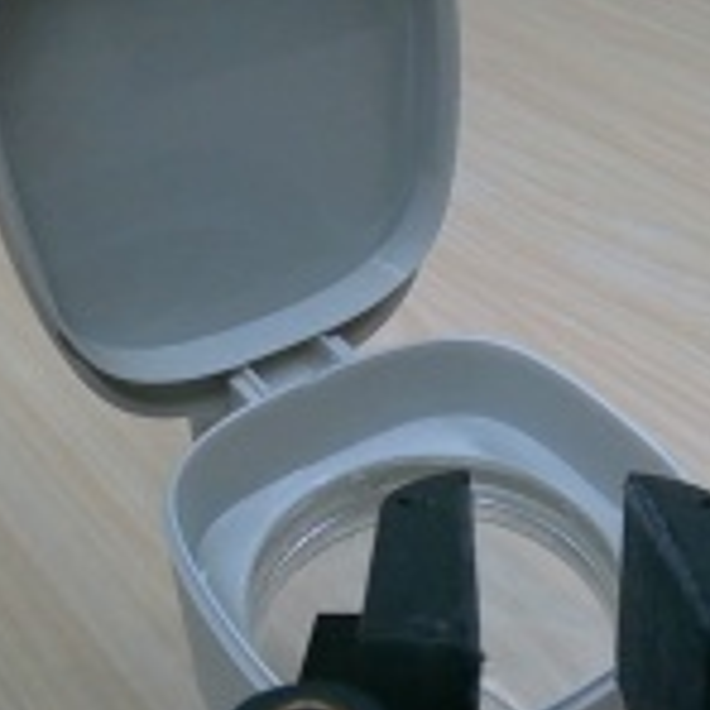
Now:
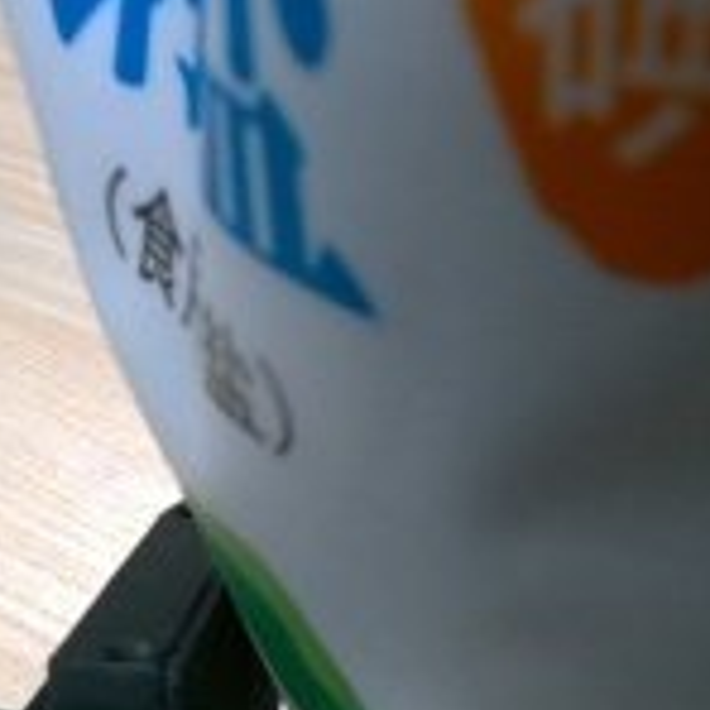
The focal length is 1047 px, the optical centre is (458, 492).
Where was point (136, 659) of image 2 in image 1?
on the gripper
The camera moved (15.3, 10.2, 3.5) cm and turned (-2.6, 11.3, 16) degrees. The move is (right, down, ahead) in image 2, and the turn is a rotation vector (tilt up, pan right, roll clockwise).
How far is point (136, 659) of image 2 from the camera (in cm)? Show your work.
In image 1: it moves with the camera, so can't triangulate
Depth ≈ 7.1 cm
